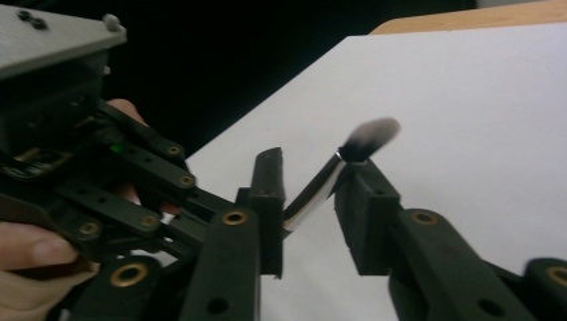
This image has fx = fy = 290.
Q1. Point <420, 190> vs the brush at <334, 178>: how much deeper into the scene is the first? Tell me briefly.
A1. Just about 128 millimetres.

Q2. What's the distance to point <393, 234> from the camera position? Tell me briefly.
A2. Close to 74 millimetres.

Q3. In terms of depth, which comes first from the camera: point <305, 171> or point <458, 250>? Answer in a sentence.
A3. Point <458, 250> is closer.

